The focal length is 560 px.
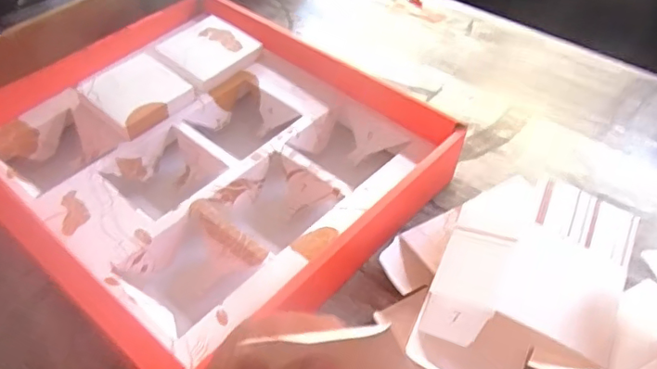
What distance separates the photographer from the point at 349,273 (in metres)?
0.466

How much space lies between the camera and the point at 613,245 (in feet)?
1.497

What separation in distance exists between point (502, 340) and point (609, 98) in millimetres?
368

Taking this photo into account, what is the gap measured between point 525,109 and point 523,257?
254 millimetres

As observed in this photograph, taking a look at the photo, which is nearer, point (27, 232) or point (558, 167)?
point (27, 232)

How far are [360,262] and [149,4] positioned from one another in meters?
0.454

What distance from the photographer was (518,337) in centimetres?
41.3

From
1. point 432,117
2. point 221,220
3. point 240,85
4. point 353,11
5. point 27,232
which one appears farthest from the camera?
point 353,11

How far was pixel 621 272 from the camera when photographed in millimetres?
447

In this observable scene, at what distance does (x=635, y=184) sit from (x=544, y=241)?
0.177 meters

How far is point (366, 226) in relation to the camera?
0.442m

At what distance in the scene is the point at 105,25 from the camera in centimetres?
68.4

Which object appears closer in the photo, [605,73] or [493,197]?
[493,197]

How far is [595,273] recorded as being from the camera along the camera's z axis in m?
0.444

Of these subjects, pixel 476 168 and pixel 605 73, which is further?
pixel 605 73

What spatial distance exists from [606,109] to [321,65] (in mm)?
316

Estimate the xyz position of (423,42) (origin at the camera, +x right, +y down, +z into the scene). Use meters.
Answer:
(0.119, -0.181, 0.724)

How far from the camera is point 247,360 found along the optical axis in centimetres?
27.9

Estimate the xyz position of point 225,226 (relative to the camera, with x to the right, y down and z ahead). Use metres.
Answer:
(-0.087, 0.035, 0.458)

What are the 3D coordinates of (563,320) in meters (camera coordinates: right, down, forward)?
(0.172, 0.100, 0.422)

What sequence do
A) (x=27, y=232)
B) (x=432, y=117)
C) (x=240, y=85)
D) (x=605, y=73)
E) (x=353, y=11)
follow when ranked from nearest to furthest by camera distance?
1. (x=27, y=232)
2. (x=432, y=117)
3. (x=240, y=85)
4. (x=605, y=73)
5. (x=353, y=11)

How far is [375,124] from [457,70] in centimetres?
18.7

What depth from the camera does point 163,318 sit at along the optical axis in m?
0.410
